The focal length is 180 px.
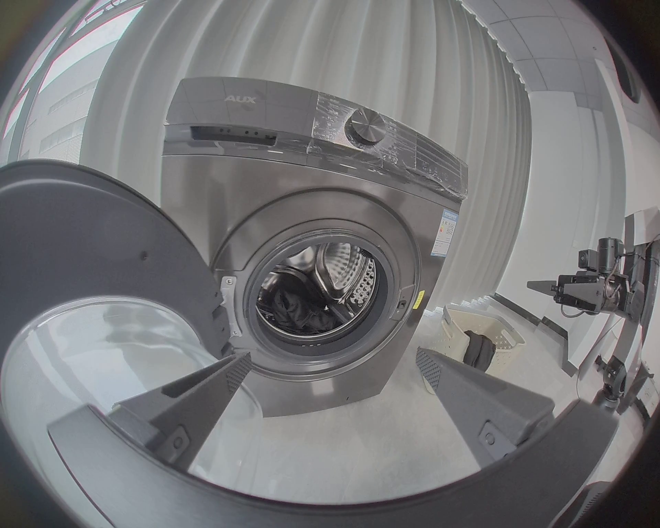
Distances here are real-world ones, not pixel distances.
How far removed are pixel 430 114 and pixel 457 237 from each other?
777 millimetres

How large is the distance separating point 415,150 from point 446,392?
1.148 ft

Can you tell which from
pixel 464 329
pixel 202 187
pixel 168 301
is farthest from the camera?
pixel 464 329

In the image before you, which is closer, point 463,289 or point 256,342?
point 256,342

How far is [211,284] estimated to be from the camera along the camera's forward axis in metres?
0.208

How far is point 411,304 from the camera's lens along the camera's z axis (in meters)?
0.429

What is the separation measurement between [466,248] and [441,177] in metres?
1.152

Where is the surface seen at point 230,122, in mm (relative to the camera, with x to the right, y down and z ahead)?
(-127, -181, 172)

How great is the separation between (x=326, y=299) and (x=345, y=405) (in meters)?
0.419

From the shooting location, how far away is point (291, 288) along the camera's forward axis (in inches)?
24.54

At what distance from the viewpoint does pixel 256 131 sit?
0.191m

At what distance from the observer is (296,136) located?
0.678ft

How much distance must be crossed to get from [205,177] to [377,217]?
280 millimetres

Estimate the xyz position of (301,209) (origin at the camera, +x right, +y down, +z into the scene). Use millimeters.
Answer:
(-43, -82, 264)

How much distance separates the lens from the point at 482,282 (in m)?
1.456

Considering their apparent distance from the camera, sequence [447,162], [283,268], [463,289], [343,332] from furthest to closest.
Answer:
[463,289] → [283,268] → [343,332] → [447,162]

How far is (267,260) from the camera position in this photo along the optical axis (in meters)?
0.277

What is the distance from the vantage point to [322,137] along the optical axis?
21.6cm

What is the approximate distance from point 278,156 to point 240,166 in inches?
2.11

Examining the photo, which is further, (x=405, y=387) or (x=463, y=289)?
(x=463, y=289)

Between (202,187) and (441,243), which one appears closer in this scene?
(202,187)

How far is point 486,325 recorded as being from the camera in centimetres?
69.3

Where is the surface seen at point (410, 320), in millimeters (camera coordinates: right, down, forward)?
(220, 156, 450)
